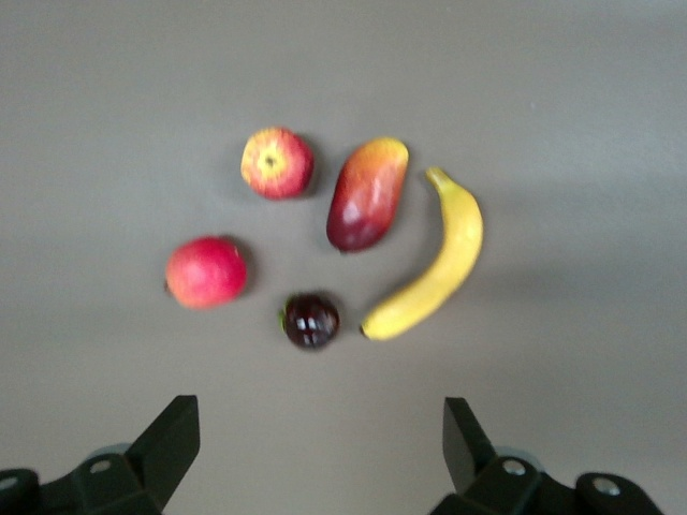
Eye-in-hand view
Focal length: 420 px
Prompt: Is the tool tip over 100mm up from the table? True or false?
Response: true

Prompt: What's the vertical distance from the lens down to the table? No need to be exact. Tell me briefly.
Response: The camera is at 456mm.

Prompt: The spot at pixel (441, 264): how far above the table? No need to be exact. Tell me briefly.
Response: Its height is 35mm.

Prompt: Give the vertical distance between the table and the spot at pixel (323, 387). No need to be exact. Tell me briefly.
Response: It's 0mm up.

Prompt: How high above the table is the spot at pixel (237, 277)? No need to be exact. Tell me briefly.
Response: It's 41mm up.

